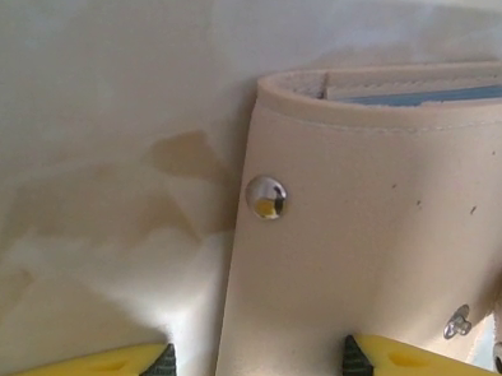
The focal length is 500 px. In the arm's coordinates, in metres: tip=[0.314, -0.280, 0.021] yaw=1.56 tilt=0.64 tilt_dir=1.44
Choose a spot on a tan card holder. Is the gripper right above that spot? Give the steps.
Tan card holder: pixel (387, 234)
Spot straight below the gripper: (255, 356)
Gap right in the picture ≈ 0.016 m
Gap up in the picture ≈ 0.029 m
Picture right, in the arm's axes = (cos(yaw), sin(yaw)) = (cos(1.56), sin(1.56)) = (0.011, 1.000)
Picture up, in the arm's axes = (-sin(yaw), cos(yaw)) = (-1.000, 0.011)
Move = gap right × picture right + gap up × picture up = 0.016 × (0.011, 1.000) + 0.029 × (-1.000, 0.011) = (-0.029, 0.016) m
Goal = tip + move = (0.314, -0.280) + (-0.029, 0.016) = (0.285, -0.264) m
Distance to move = √((-0.029)² + 0.016²) = 0.033 m
Lined up (within 0.02 m)? 0.033 ≥ 0.02, so no
